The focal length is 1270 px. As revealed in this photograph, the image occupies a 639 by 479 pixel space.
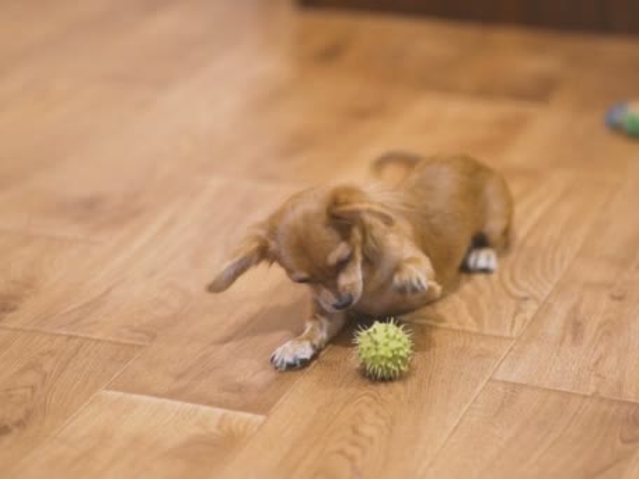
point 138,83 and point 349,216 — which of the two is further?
point 138,83

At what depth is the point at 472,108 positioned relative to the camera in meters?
3.27

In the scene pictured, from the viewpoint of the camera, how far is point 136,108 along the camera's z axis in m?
3.37

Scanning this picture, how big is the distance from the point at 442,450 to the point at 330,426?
0.19 m

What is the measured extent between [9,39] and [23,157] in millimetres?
955

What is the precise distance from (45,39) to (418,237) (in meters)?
2.07

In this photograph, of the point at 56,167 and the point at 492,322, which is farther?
the point at 56,167

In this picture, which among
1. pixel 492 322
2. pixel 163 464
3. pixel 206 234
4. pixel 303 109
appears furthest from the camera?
pixel 303 109

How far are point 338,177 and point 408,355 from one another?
88cm

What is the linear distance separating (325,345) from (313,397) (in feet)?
0.53

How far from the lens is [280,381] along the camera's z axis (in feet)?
6.92

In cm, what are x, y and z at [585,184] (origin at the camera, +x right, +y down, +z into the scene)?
(59, -12, 281)

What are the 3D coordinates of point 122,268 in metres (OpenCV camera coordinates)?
(-0.39, 0.06, 2.53)

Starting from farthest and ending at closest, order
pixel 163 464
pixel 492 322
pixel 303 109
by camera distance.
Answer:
pixel 303 109
pixel 492 322
pixel 163 464

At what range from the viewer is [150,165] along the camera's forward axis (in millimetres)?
3016

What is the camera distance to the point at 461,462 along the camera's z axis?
1864 millimetres

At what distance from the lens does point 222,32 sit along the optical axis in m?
3.93

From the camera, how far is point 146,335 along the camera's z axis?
2.29m

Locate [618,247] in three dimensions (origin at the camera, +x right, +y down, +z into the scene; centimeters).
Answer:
(60, 2, 252)

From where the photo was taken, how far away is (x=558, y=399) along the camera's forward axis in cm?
201

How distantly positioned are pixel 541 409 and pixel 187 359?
0.62 metres

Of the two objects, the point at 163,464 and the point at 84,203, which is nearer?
the point at 163,464
